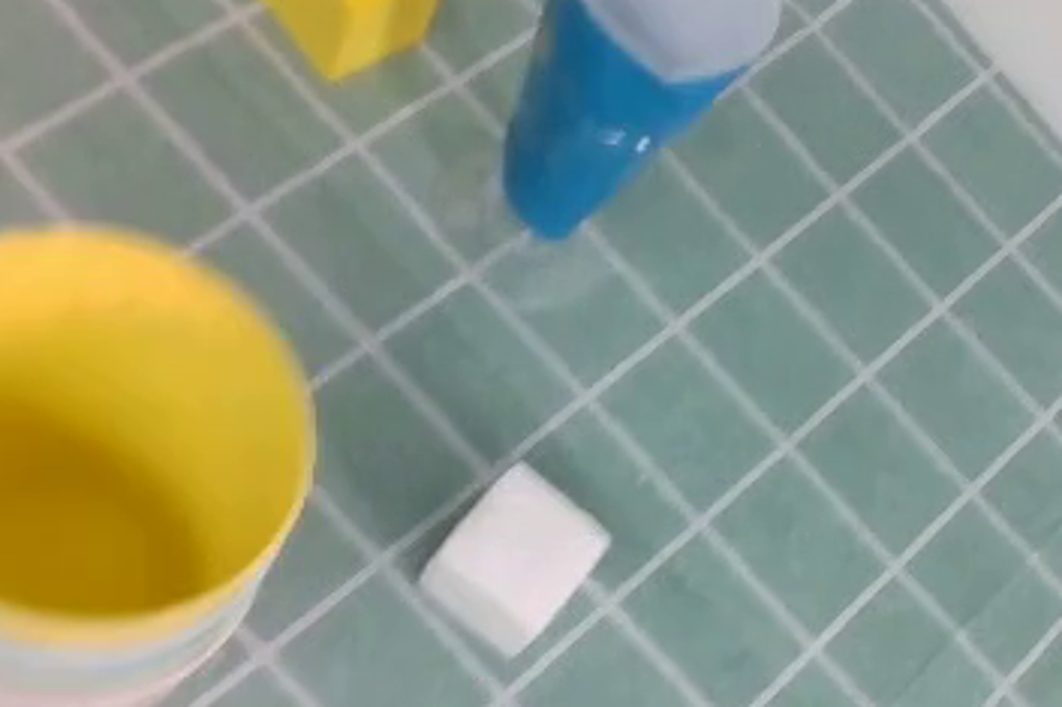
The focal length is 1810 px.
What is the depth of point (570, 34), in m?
0.441
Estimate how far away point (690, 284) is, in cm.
56.8
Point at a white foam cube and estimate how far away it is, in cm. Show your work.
Location: (527, 546)
Edges: (461, 625), (565, 500)
Size in pixels = sqrt((565 - 461)^2 + (625 - 500)^2) = 163 px
Real size ≈ 4.6 cm
Depth = focal length * real size / size in pixels = 1810 * 4.6 / 163 = 51.1 cm
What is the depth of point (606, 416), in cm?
54.2
